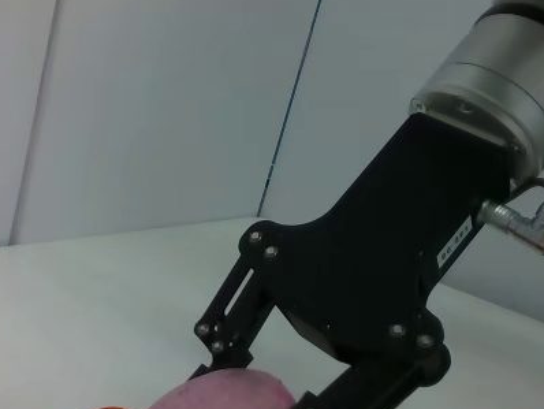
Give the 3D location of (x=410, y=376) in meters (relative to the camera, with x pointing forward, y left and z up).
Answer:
(0.238, -0.039, -0.049)

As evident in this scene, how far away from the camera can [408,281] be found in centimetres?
24.6

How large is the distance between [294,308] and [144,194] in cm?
47.5

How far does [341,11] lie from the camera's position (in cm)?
84.4

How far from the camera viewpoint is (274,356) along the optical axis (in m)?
0.53

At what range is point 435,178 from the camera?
10.28 inches

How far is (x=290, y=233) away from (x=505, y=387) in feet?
1.25

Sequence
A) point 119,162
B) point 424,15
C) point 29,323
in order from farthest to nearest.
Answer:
point 424,15 → point 119,162 → point 29,323

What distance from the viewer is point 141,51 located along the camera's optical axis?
64.4cm

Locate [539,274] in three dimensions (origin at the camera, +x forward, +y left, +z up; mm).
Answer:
(801, -250, -66)

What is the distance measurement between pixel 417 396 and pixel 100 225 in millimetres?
291

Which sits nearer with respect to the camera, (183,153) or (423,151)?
(423,151)

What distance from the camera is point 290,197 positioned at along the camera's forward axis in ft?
2.90

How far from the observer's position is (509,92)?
0.27 m

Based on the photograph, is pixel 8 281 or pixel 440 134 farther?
pixel 8 281

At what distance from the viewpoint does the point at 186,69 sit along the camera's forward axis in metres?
0.70

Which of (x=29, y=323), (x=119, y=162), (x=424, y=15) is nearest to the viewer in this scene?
(x=29, y=323)

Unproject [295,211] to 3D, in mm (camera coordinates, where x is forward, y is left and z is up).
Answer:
(884, -25, -7)

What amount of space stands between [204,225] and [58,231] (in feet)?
0.66

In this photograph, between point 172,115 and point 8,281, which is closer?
point 8,281

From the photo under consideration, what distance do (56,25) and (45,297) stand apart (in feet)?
0.61

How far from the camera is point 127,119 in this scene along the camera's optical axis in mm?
657
